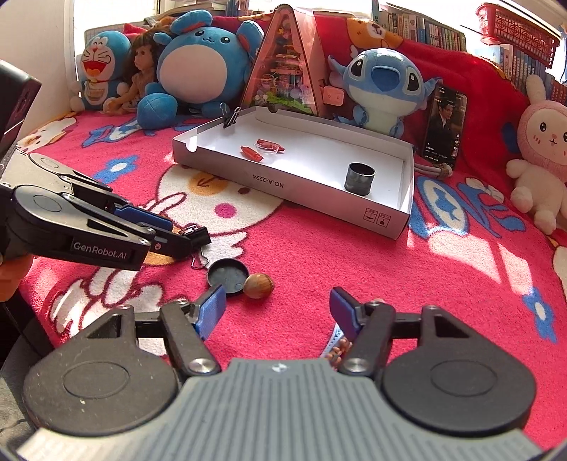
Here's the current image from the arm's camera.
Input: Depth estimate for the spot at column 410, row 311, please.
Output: around 0.190 m
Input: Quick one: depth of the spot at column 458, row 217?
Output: around 0.297 m
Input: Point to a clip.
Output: column 197, row 236
